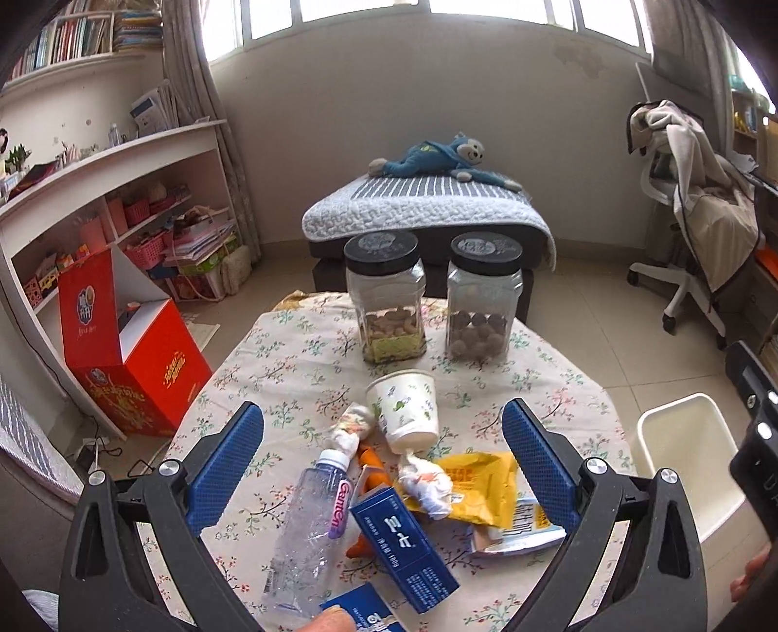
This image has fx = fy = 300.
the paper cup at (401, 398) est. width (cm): 7
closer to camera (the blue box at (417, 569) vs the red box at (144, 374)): blue box
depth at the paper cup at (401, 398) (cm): 31
